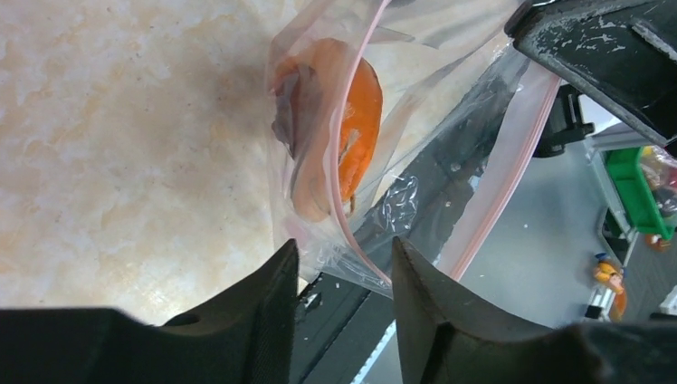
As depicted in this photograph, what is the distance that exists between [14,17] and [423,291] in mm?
351

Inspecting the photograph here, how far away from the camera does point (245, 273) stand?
0.377 m

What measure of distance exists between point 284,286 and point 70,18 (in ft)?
1.038

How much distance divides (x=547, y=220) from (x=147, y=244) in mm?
635

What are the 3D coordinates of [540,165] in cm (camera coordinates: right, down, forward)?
(35.4, -4.7, 67.3)

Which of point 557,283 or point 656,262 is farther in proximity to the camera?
point 656,262

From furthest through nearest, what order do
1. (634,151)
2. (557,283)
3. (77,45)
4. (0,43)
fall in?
(634,151)
(557,283)
(77,45)
(0,43)

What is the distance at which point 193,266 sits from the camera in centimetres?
35.0

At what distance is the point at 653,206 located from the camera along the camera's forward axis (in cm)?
80.4

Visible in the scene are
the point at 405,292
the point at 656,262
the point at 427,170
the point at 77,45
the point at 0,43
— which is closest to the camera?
the point at 405,292

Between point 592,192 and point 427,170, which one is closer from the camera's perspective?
point 427,170

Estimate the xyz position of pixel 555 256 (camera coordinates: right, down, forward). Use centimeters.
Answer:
(39.2, 11.7, 69.2)

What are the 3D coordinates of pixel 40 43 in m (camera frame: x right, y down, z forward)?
(-0.221, -0.110, 0.293)

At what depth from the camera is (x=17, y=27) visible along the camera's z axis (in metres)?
0.286

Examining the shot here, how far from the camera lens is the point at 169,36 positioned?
13.53 inches

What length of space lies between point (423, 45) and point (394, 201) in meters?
0.215

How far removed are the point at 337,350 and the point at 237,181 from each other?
213 mm

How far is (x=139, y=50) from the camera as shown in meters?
0.331

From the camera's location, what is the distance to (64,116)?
11.81 inches

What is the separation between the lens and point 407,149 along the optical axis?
50.0 cm

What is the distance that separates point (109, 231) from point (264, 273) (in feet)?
0.869

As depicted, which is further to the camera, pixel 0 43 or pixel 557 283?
pixel 557 283

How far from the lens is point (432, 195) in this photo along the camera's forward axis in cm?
51.6
